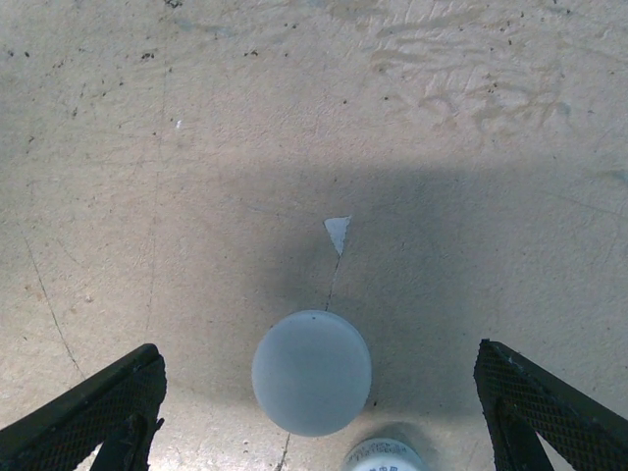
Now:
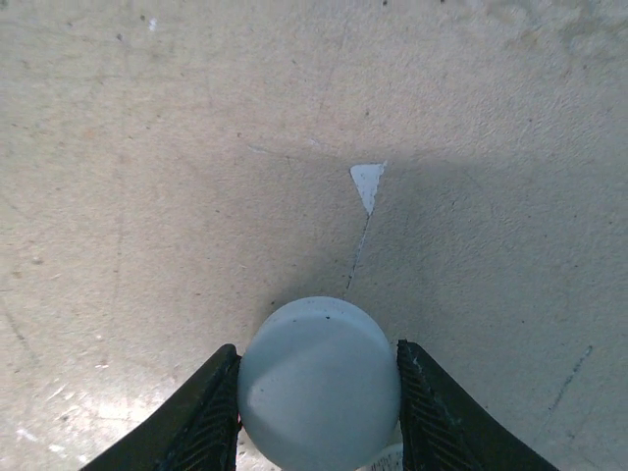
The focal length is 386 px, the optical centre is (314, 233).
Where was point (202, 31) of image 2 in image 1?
[214, 127]
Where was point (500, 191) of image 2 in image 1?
[438, 233]
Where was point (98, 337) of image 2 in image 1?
hidden
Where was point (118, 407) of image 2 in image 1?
hidden
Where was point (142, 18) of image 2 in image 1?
[171, 120]
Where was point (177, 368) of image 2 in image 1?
[194, 382]
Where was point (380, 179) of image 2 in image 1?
[347, 228]
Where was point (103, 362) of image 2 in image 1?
hidden
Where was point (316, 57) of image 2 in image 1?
[296, 142]
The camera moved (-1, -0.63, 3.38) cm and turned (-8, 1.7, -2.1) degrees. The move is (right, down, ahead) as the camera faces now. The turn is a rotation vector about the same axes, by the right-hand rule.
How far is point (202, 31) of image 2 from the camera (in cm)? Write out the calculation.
In image 1: (214, 127)
Lens distortion: small
Corrected for the turn = (214, 127) rotated by (8, -1.7, 2.1) degrees = (201, 61)
Parallax in y = 61 − 31 = 30 px
Pixels from centre = 61 − 233 = -172 px
Depth = (focal length × move down − pixels from centre × move ahead) ÷ parallax = (386 × (-0.63) − (-172) × 3.38) ÷ 30 = (-243.18 − (-581.36)) ÷ 30 = 338.18 ÷ 30 = 11.3 cm
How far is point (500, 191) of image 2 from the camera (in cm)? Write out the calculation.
In image 1: (438, 233)
Lens distortion: small
Corrected for the turn = (438, 233) rotated by (8, -1.7, 2.1) degrees = (427, 183)
Parallax in x = 427 − 500 = -73 px
Pixels from centre = 427 − 314 = 113 px
Depth = (focal length × move right − pixels from centre × move ahead) ÷ parallax = (386 × (-1) − 113 × 3.38) ÷ (-73) = (-386 − 381.94) ÷ (-73) = -767.94 ÷ (-73) = 10.5 cm
